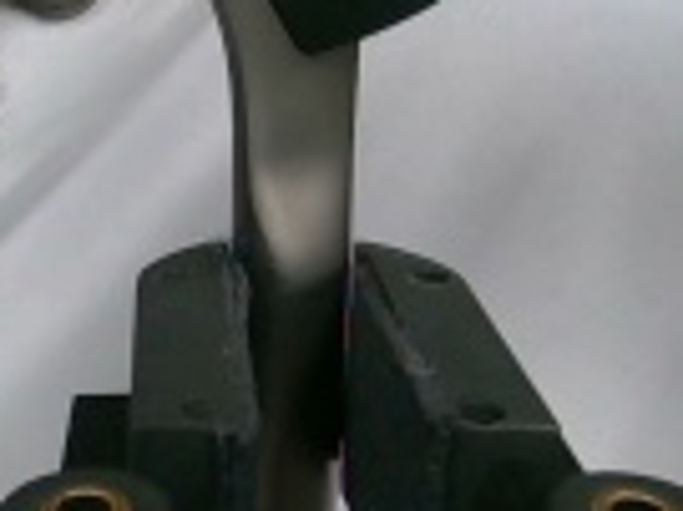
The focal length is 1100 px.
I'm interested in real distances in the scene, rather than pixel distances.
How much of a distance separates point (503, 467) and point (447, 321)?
1.8cm

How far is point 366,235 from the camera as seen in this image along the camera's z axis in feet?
0.773

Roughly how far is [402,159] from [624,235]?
5.0 centimetres

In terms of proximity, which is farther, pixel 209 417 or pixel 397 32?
pixel 397 32

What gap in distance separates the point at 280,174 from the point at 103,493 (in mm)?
38

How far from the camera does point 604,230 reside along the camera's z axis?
243 mm

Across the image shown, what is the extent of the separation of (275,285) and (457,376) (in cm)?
2.1

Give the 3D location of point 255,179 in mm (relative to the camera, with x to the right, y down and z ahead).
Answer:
(-8, -7, 98)

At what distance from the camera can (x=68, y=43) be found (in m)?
0.272

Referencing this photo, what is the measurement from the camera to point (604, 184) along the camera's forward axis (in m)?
0.252

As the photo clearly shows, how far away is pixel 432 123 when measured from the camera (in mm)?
261

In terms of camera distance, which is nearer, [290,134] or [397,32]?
[290,134]

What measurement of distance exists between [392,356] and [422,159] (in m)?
0.169

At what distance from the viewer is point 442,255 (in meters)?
0.234

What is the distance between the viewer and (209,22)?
28.1cm

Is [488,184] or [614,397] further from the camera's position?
[488,184]

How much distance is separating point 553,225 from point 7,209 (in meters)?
0.117

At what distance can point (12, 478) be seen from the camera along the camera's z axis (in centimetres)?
19.0

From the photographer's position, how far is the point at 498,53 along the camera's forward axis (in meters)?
0.280

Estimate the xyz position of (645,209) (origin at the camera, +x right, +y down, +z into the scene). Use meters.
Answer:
(0.064, -0.010, 0.247)

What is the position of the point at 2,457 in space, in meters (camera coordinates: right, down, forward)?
(-0.061, 0.037, 0.193)

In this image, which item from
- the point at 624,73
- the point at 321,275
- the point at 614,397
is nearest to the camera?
the point at 321,275

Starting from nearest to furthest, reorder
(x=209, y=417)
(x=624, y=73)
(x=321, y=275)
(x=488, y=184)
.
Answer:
(x=209, y=417)
(x=321, y=275)
(x=488, y=184)
(x=624, y=73)
